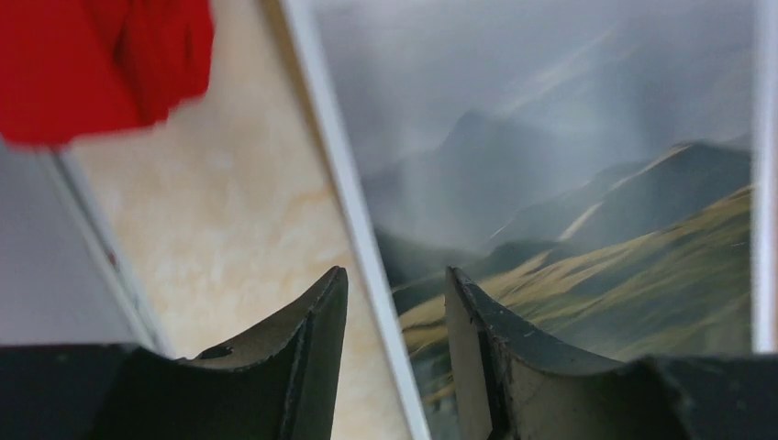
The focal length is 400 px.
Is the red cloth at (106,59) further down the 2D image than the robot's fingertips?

No

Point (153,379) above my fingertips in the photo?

No

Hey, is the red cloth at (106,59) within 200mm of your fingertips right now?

Yes

